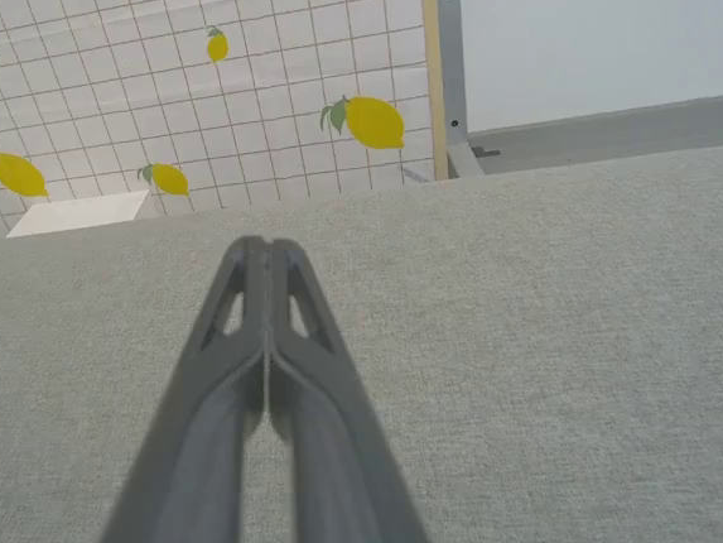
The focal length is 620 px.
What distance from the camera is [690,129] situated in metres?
1.14

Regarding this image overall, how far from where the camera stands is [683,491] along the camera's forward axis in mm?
231

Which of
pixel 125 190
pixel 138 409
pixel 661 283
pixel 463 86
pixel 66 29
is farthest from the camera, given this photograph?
pixel 463 86

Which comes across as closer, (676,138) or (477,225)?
(477,225)

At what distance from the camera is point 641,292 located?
313 millimetres

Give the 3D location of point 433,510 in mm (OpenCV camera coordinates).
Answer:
(23, 81, 232)

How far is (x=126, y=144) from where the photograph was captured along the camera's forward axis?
91.9cm

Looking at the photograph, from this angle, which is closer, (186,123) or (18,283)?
(18,283)

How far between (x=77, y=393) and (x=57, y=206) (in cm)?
78.3

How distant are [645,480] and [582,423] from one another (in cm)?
2.7

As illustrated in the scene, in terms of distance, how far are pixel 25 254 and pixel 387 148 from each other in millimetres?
611

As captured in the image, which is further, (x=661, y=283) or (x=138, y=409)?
(x=661, y=283)

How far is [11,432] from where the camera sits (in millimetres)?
274

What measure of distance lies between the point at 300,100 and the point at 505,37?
372mm

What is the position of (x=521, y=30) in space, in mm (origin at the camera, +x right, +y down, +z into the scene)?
(257, -389, 1026)

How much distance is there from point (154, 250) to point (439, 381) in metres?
0.22

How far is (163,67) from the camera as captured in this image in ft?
2.78

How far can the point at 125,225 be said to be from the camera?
45.0 centimetres

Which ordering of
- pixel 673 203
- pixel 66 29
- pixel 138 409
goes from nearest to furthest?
pixel 138 409 < pixel 673 203 < pixel 66 29

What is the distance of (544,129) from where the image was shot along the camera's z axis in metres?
1.13

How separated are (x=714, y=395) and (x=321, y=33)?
0.70m

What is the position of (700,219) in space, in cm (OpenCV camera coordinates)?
(17.4, -2.9, 35.8)

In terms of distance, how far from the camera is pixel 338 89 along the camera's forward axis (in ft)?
2.88
